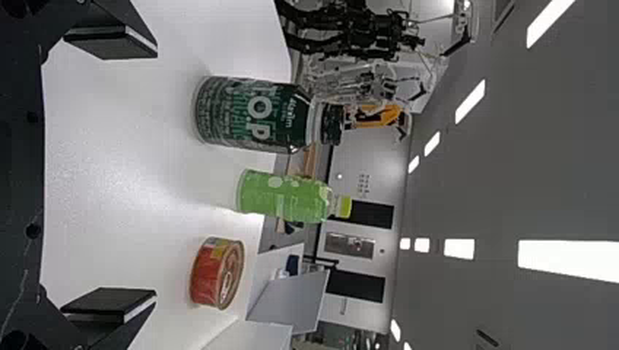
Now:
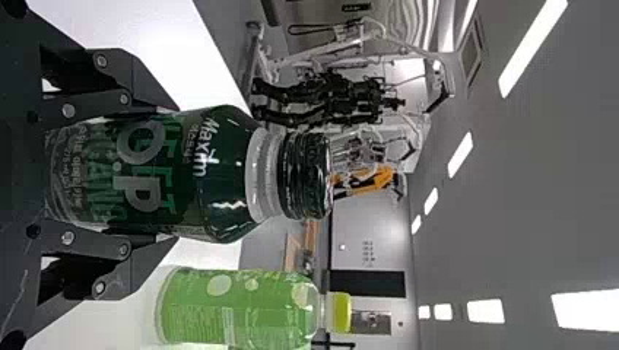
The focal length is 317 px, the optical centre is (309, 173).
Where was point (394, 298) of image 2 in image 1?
[381, 228]
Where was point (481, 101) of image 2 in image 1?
[503, 48]
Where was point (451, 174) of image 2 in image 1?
[457, 120]
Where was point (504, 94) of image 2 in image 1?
[529, 44]
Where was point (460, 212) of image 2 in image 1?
[457, 158]
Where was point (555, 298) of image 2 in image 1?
[522, 243]
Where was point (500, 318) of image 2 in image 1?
[470, 255]
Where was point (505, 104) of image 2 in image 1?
[527, 55]
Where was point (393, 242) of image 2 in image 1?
[388, 178]
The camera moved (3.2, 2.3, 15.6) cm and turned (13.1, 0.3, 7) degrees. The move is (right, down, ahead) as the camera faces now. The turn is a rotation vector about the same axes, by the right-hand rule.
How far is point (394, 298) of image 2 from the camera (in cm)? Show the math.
Same point in image 1: (381, 228)
Lens distortion: small
Without the rotation = (381, 228) rotated by (-13.1, -0.3, -7) degrees = (395, 297)
Shift in x = 395 − 394 = 1 px, too small to triangulate
Depth by eye ≈ 774.6 cm
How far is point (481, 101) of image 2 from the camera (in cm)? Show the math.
Same point in image 1: (503, 48)
Lens distortion: small
Without the rotation = (503, 48) rotated by (-13.1, -0.3, -7) degrees = (477, 106)
Shift in y = 106 − 101 = 5 px, too small to triangulate
Depth by eye ≈ 441.9 cm
